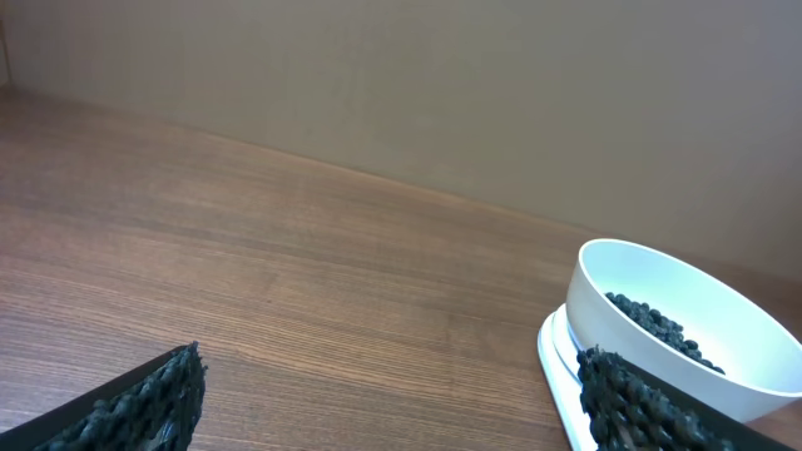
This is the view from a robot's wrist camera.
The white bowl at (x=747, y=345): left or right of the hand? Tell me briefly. To grasp the white bowl at (x=747, y=345), the jaws have to slide right.
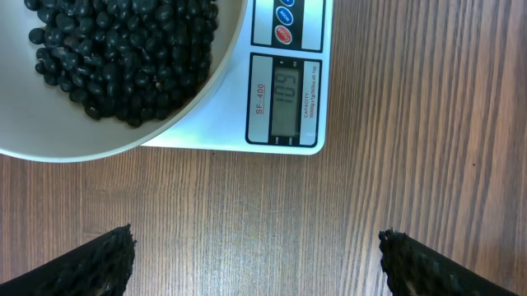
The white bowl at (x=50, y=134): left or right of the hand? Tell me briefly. To grasp the white bowl at (x=50, y=134), the jaws have to slide left.
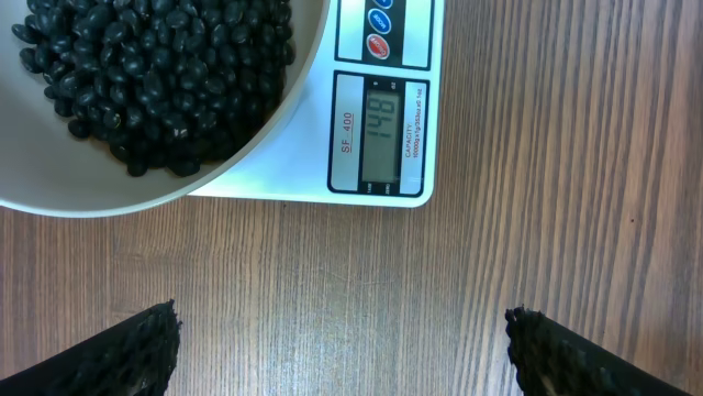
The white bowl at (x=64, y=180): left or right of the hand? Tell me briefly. To grasp the white bowl at (x=64, y=180), the jaws have to slide left.
